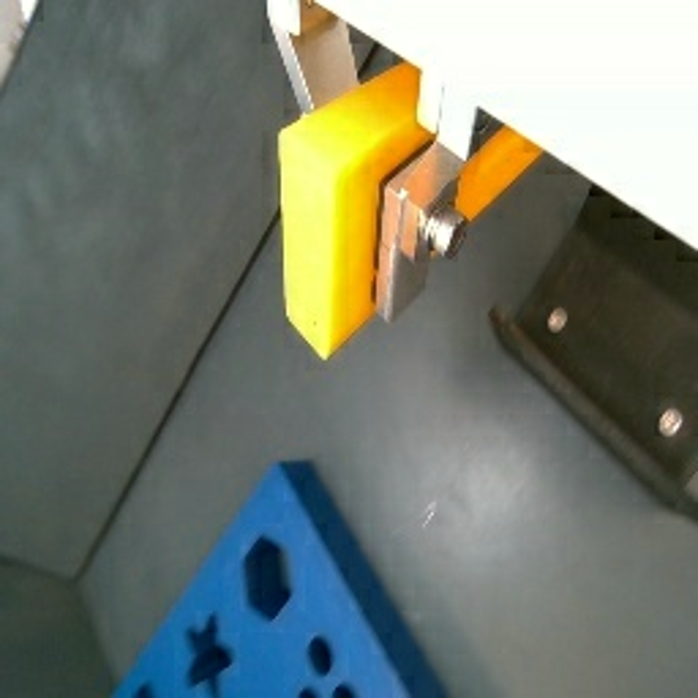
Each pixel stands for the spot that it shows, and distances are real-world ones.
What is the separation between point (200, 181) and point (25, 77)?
0.135 meters

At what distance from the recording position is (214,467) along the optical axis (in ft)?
1.302

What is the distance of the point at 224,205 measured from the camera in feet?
1.243

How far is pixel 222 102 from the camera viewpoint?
13.98 inches

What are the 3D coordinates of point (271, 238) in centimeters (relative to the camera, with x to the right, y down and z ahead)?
(-6.5, -7.9, 40.0)

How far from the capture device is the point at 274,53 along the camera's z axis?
1.157 feet

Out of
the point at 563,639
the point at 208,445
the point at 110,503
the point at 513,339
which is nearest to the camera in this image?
the point at 513,339

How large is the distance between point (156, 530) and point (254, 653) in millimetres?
171

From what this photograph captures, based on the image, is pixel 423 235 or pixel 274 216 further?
pixel 274 216

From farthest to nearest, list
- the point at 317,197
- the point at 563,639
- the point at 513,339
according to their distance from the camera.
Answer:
the point at 563,639, the point at 513,339, the point at 317,197

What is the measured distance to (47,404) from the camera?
0.394 meters

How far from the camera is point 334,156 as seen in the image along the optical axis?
106mm

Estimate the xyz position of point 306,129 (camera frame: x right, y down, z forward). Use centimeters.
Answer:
(-0.9, -4.4, 11.4)

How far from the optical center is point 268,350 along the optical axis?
0.386 metres

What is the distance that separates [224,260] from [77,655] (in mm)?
322

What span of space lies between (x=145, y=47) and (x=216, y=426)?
245 mm

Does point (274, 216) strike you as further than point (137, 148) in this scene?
Yes

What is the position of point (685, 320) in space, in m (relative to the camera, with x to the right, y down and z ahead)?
(0.206, -0.014, 0.252)

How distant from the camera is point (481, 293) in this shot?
31.3 cm

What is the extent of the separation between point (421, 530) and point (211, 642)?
0.182m

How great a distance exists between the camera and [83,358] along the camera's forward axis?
1.277ft

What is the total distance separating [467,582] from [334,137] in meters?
0.259

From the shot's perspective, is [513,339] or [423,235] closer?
[423,235]
